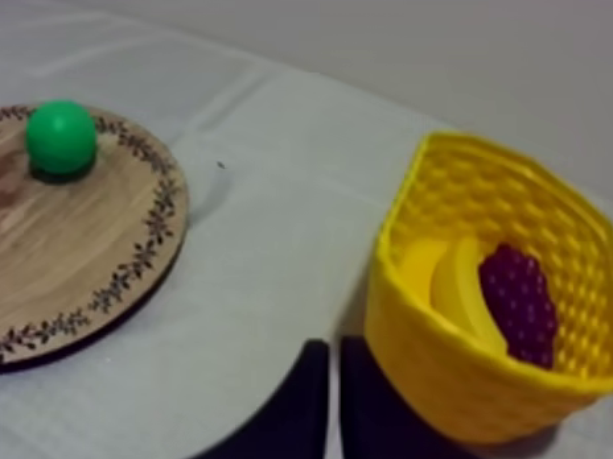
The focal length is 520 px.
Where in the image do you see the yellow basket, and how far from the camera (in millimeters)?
(493,376), 240 millimeters

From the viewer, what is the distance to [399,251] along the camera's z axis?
413 mm

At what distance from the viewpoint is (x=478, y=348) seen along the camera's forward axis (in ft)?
0.77

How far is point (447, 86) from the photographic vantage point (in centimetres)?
62.0

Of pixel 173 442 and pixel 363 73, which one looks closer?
pixel 173 442

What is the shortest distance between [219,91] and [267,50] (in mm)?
136

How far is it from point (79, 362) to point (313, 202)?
249 millimetres

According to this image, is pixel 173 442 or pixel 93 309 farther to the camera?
pixel 93 309

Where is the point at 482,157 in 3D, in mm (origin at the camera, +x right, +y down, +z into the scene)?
(143, -59, 399)

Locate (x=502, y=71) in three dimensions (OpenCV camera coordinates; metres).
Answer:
(0.241, -0.199, 0.586)

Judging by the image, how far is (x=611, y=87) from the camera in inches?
21.38

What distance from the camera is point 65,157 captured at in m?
0.39

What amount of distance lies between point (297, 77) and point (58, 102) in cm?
33.0

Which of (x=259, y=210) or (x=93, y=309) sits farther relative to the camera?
(x=259, y=210)

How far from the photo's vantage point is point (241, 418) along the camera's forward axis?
29.7cm

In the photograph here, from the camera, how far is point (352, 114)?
597 millimetres

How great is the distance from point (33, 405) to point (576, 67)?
0.65 metres

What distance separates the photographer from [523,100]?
595 millimetres
